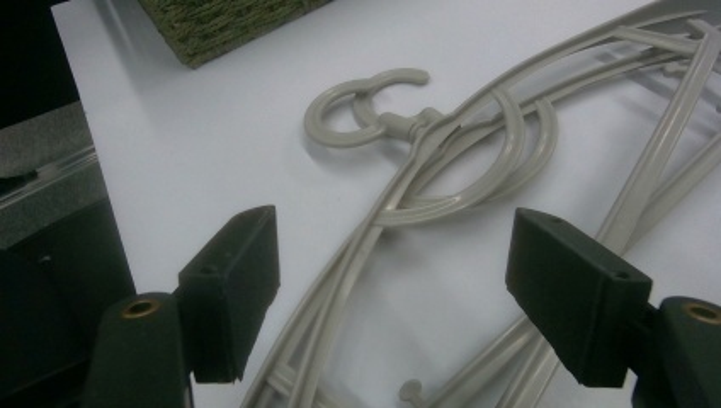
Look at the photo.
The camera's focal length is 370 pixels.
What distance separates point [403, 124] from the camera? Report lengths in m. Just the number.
0.232

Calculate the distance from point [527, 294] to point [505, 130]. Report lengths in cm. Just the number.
16.1

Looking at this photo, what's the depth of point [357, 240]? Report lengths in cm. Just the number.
18.7

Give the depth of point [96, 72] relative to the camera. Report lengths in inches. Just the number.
12.4

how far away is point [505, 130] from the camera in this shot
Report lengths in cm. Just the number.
23.0

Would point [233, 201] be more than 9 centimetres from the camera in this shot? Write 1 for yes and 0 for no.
1

